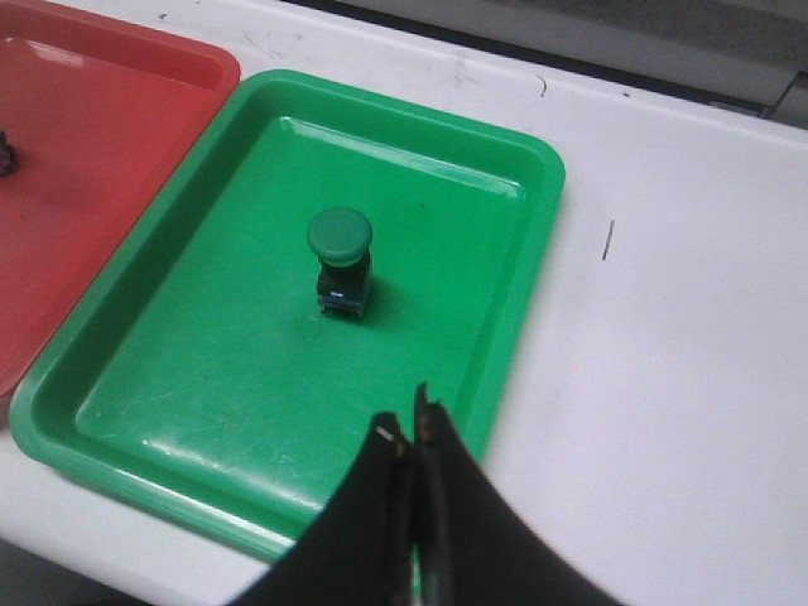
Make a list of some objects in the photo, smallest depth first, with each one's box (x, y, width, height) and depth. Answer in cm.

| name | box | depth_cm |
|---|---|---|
| green tray | [11, 71, 553, 487] | 38.5 |
| red tray | [0, 0, 240, 403] | 50.0 |

